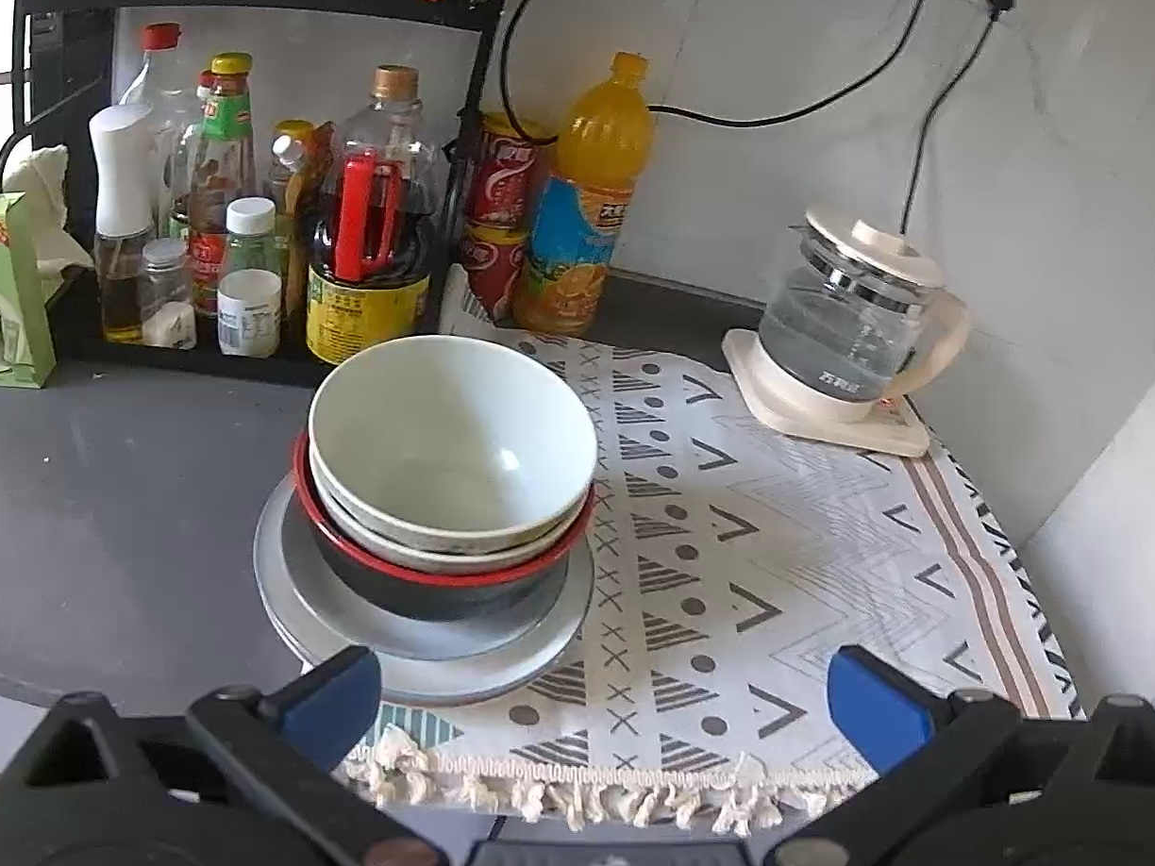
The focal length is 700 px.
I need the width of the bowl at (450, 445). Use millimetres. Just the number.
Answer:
151
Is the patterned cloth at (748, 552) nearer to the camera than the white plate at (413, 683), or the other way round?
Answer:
white plate
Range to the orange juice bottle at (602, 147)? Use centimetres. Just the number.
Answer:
55.2
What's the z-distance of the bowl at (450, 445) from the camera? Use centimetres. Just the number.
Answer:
42.0
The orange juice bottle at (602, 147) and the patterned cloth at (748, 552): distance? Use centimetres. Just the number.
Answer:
36.0
